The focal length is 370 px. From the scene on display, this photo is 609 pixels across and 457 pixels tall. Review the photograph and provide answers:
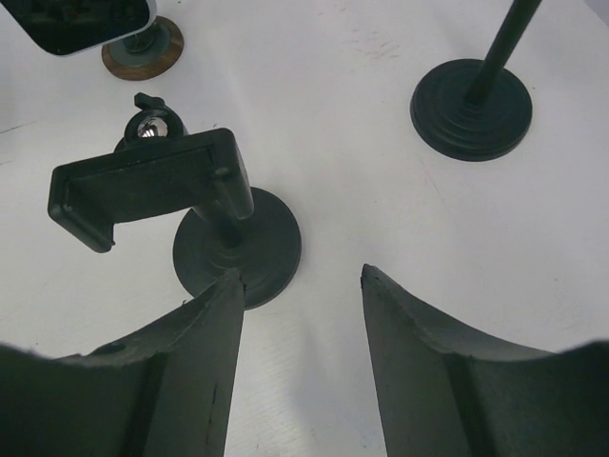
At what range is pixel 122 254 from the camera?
334mm

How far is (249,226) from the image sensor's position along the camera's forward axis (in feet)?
1.044

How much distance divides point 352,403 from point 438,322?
0.219 meters

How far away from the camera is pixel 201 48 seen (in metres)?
0.418

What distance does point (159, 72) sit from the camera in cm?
40.7

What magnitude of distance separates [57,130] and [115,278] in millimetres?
187

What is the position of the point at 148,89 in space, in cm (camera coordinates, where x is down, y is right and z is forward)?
(-15.6, -17.1, 40.2)

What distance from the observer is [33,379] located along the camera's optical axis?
0.133 ft

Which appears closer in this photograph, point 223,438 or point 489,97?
point 223,438

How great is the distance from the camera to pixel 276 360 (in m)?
0.295

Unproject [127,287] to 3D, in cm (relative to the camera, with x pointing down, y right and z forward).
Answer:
(4.7, -15.6, 32.3)

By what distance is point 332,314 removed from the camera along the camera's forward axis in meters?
0.305

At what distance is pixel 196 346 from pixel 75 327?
287 mm

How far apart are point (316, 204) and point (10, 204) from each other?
30.0 centimetres

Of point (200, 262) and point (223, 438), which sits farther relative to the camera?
point (200, 262)

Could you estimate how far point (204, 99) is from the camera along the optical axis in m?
0.392

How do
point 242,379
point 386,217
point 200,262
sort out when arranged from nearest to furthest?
point 242,379, point 200,262, point 386,217
